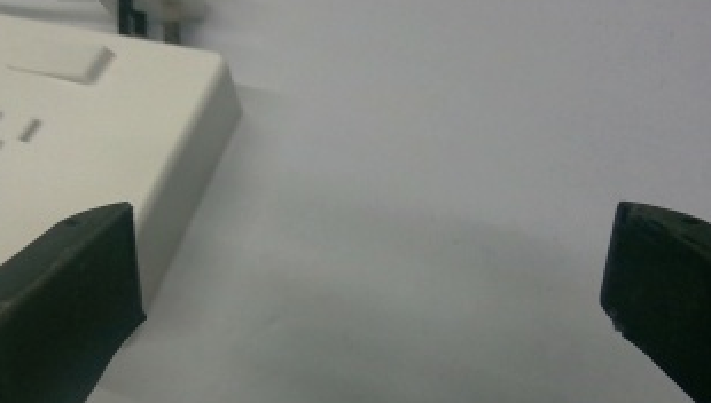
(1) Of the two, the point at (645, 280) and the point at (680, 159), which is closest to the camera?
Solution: The point at (645, 280)
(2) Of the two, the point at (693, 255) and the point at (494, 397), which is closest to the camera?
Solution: The point at (693, 255)
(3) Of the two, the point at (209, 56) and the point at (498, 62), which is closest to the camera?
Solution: The point at (209, 56)
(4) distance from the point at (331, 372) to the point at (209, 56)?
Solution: 98 millimeters
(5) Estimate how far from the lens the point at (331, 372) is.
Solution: 125 millimeters
